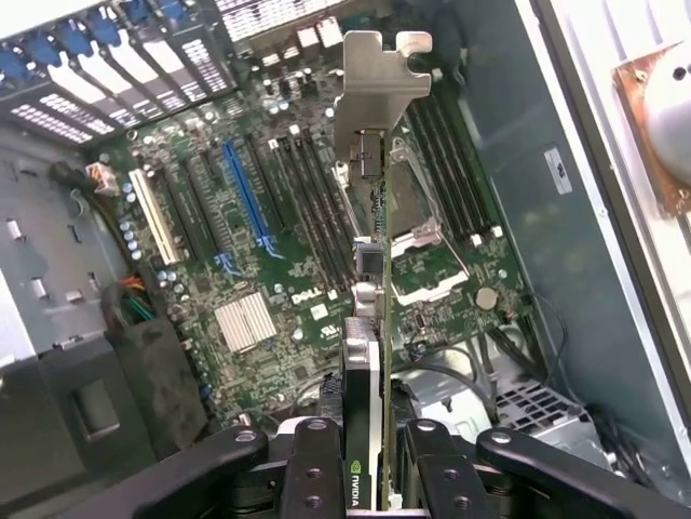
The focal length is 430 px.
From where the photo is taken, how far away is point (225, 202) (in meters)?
0.379

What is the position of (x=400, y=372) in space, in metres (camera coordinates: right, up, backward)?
(0.051, -0.098, -0.388)

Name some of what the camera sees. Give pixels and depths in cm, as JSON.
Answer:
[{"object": "green motherboard", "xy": [271, 314], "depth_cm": 38.1}]

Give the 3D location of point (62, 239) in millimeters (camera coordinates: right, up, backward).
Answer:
(-202, 18, -300)

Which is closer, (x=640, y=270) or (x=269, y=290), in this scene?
(x=640, y=270)

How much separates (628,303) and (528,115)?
0.443 feet

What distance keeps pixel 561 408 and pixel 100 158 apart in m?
0.443

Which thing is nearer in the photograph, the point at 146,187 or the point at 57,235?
the point at 57,235

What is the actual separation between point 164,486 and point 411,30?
40.6 centimetres

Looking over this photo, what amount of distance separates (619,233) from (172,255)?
0.330 m

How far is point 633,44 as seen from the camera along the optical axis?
0.412m

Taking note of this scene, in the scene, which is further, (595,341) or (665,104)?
(665,104)

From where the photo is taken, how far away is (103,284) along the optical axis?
0.328 meters

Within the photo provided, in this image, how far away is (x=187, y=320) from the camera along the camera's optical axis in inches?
14.96

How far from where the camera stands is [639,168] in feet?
1.373

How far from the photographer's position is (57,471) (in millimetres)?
234

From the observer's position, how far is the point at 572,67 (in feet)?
0.779

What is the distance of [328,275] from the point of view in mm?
383
